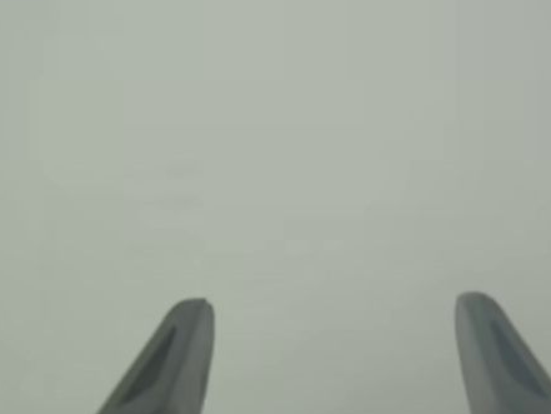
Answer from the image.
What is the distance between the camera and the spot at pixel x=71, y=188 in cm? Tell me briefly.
About 54.4 centimetres.
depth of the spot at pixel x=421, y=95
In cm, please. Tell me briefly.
It's 56.5 centimetres away.
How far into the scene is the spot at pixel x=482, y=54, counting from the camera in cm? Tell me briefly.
The depth is 56.7 centimetres.
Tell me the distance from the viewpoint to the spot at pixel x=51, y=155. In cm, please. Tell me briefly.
About 54.1 centimetres from the camera.
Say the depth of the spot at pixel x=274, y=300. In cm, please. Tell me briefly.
56.7 centimetres or so.
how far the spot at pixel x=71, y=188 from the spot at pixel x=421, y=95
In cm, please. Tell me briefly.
Approximately 31.9 centimetres.
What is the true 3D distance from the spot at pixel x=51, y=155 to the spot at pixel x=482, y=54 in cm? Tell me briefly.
Around 39.3 centimetres, point to point.
